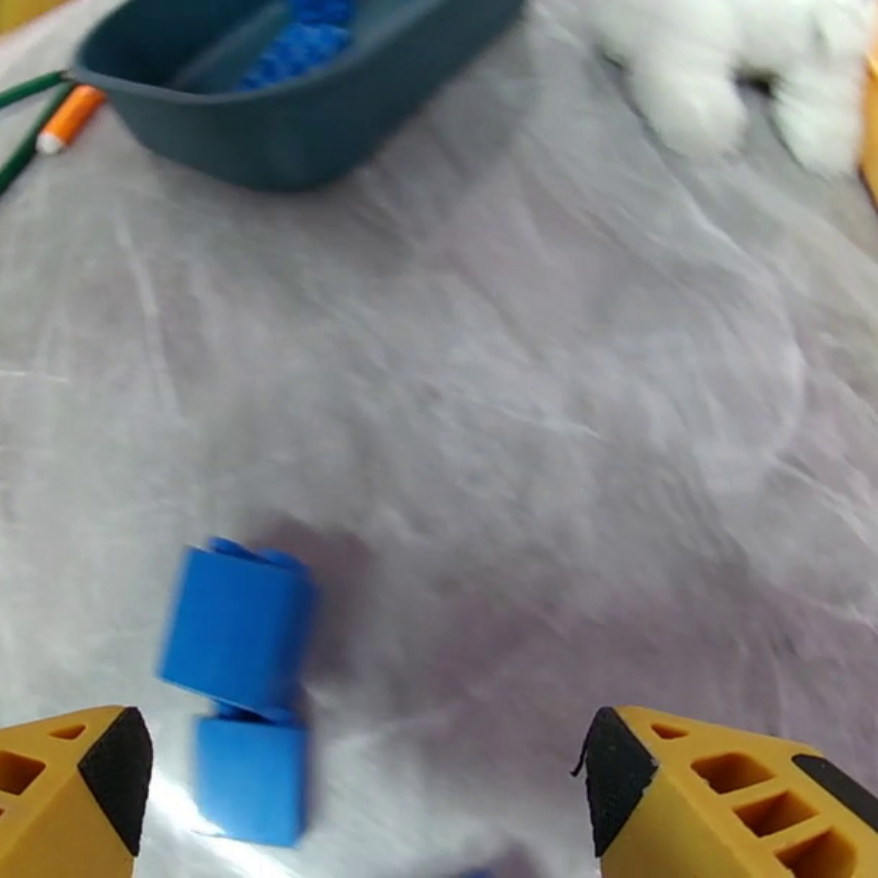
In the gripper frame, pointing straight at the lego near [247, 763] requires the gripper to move down.
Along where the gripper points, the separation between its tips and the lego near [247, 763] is 3.6 cm.
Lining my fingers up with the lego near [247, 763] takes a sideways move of 3.4 cm to the left.
